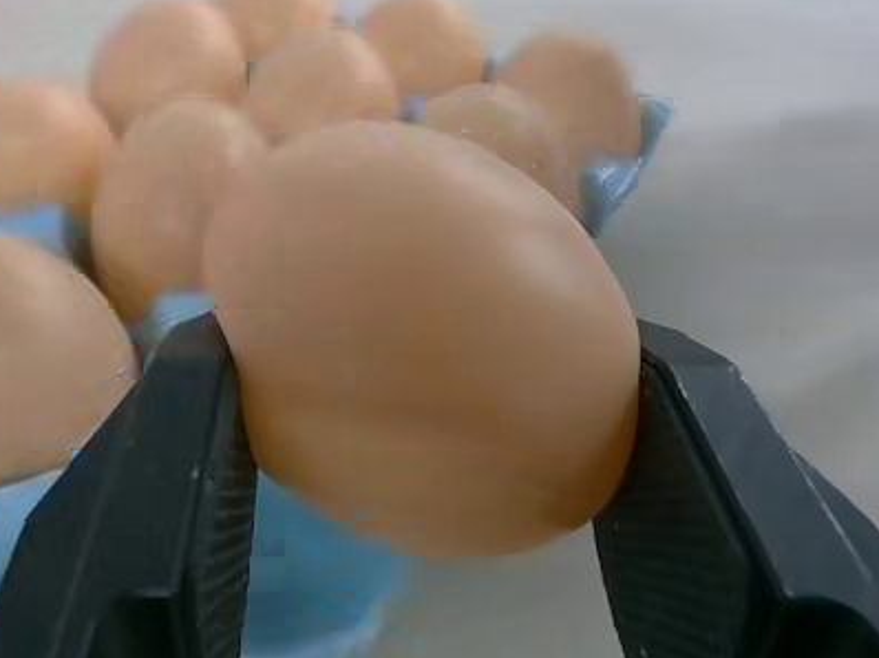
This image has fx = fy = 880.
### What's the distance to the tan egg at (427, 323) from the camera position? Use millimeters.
approx. 78 millimeters

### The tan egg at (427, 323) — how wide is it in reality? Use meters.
approx. 0.037 meters

